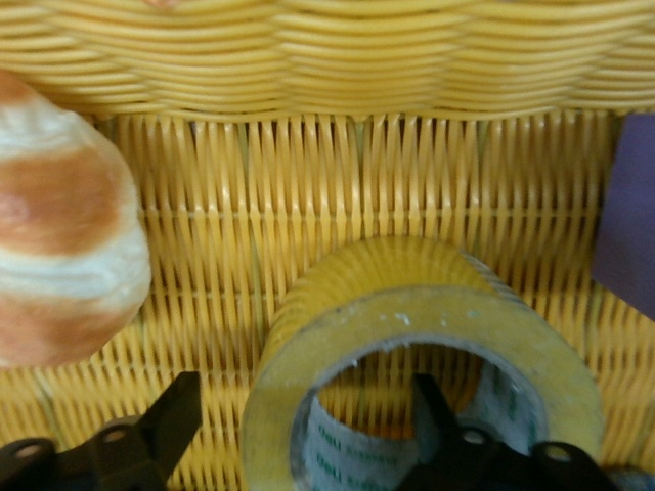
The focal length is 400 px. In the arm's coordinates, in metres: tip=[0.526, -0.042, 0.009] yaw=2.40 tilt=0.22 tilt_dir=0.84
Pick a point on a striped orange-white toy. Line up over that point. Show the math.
Striped orange-white toy: pixel (60, 266)
Going straight down, the gripper lands at: (305, 399)
Offset right in the picture ≈ -0.060 m
Offset up in the picture ≈ 0.075 m
Picture right, in the arm's axes = (cos(yaw), sin(yaw)) = (cos(2.40), sin(2.40)) = (-0.737, 0.675)
Picture up, in the arm's axes = (-sin(yaw), cos(yaw)) = (-0.675, -0.737)
Move = offset right * picture right + offset up * picture up = -0.060 * (-0.737, 0.675) + 0.075 * (-0.675, -0.737) = (-0.006, -0.096) m
New position = tip + move = (0.526, -0.042) + (-0.006, -0.096) = (0.520, -0.138) m
Length of the move = sqrt((-0.006)^2 + (-0.096)^2) = 0.096 m
Lined up to begin with (within 0.02 m)? 0.096 >= 0.02, so no
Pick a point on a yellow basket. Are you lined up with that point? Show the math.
Yellow basket: pixel (409, 60)
Going straight down, the gripper lands at: (305, 399)
Offset right in the picture ≈ 0.032 m
Offset up in the picture ≈ 0.125 m
Picture right, in the arm's axes = (cos(yaw), sin(yaw)) = (cos(2.40), sin(2.40)) = (-0.737, 0.675)
Picture up, in the arm's axes = (-sin(yaw), cos(yaw)) = (-0.675, -0.737)
Move = offset right * picture right + offset up * picture up = 0.032 * (-0.737, 0.675) + 0.125 * (-0.675, -0.737) = (-0.108, -0.071) m
New position = tip + move = (0.526, -0.042) + (-0.108, -0.071) = (0.418, -0.113) m
Length of the move = sqrt((-0.108)^2 + (-0.071)^2) = 0.129 m
Lined up (within 0.02 m)? 0.129 >= 0.02, so no
